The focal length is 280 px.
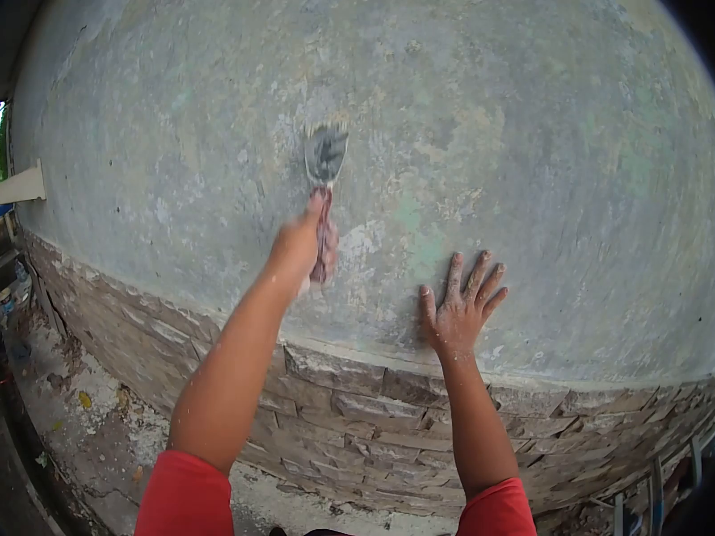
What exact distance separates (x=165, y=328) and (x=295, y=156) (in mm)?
611

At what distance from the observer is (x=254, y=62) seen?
0.972 ft

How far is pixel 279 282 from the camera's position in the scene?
268 mm

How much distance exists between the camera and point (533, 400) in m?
0.411

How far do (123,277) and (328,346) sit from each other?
0.684 meters

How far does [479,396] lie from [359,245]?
0.277 m

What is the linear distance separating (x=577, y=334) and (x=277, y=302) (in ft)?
1.626

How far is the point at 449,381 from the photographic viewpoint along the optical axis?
0.354m

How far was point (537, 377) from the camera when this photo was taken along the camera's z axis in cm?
42.4

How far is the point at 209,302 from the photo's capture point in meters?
0.550

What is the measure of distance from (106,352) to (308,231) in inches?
69.80

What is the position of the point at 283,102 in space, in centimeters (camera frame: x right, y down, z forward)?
(-9.9, -23.0, 32.2)

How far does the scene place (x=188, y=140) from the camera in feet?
1.242

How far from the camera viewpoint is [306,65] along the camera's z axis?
0.953 ft

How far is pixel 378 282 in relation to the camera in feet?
1.370

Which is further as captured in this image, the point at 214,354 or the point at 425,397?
the point at 425,397

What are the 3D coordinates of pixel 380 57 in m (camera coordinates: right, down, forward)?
(0.035, -0.260, 0.267)

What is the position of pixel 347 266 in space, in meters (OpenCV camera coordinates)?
(-0.015, -0.002, 0.418)

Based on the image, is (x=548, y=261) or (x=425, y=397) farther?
(x=425, y=397)

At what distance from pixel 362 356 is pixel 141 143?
0.633 metres

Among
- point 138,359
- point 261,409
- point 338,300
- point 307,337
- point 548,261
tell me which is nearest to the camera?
point 548,261

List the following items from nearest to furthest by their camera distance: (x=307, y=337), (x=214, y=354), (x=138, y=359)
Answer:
(x=214, y=354) → (x=307, y=337) → (x=138, y=359)

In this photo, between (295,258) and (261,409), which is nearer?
(295,258)
